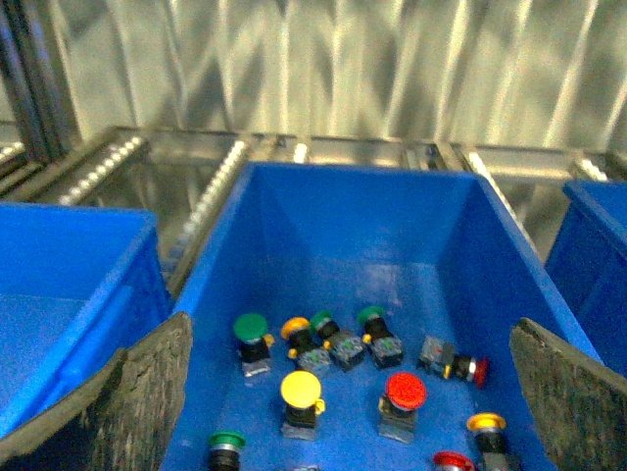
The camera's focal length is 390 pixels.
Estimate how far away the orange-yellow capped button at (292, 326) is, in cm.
52.9
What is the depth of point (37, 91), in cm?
88.9
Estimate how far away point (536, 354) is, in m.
0.09
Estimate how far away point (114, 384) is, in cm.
7.3
